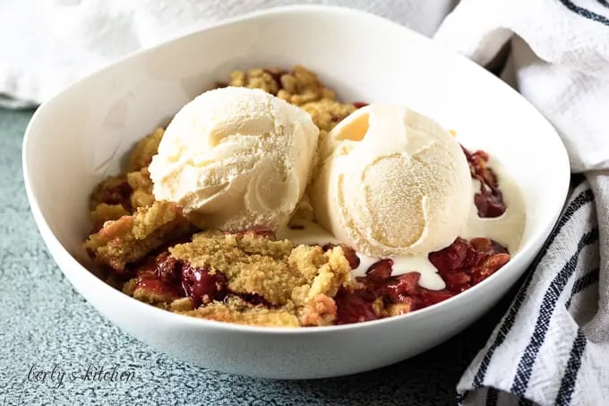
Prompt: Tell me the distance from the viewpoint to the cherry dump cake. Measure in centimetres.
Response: 34

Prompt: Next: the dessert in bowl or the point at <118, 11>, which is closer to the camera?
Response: dessert in bowl

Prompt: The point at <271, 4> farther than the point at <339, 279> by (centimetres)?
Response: 11

